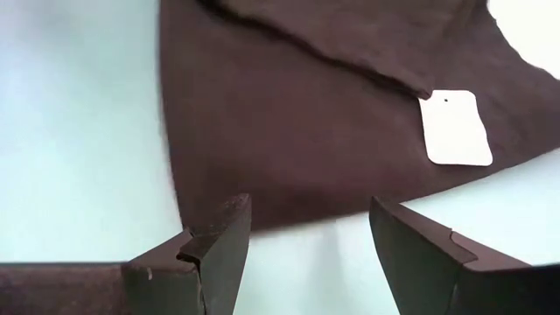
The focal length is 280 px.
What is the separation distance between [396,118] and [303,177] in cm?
7.2

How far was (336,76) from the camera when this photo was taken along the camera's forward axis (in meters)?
0.184

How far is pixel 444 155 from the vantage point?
6.44 inches

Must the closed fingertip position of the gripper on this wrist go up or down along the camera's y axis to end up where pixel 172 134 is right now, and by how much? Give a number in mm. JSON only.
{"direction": "up", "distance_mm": 32}

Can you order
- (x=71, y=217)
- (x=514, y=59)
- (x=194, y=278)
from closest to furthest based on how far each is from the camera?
(x=194, y=278) < (x=71, y=217) < (x=514, y=59)

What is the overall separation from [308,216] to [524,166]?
139 mm

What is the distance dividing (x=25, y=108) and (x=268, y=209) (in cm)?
14.6

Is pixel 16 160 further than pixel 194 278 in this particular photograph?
Yes

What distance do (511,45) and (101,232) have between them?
0.289 metres

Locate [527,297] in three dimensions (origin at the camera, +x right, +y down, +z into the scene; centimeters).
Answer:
(3.9, 2.2, 4.5)

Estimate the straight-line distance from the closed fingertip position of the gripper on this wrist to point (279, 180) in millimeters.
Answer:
44

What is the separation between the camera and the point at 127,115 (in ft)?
0.533

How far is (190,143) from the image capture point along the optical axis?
0.512 ft

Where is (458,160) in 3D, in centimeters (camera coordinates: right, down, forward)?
(10.3, 0.1, 16.3)

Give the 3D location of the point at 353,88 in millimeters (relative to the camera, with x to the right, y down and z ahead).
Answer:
(45, -45, 181)

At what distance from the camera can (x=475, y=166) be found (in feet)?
0.540

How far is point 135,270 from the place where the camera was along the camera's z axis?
0.037m

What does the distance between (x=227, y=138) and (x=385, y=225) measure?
98mm

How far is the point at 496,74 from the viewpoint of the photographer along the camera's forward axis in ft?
0.633

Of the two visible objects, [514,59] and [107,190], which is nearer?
[107,190]

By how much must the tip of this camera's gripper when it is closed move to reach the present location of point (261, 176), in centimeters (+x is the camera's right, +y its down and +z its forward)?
(-2.1, -0.9, 4.2)

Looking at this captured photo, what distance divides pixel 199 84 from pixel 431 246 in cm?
15.2

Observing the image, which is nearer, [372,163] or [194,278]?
[194,278]

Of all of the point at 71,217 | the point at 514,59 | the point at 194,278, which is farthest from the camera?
the point at 514,59

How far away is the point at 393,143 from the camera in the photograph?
0.540ft

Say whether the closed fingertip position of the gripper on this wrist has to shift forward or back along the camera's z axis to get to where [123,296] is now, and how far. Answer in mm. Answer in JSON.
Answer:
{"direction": "back", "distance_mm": 74}

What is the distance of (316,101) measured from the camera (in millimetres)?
176
